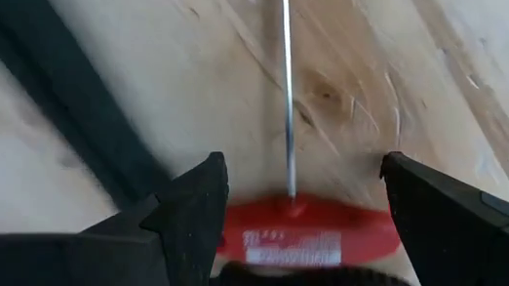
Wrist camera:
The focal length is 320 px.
- In the eye-in-hand camera, how far vertically is the red handle at (310, 231) from the gripper's approach line in mm? Reply in plain English.
- 28 mm down in the tool frame.
- sideways offset the red handle at (310, 231) vs gripper
(in mm) Reply in plain English.
- Maybe 2 mm right.
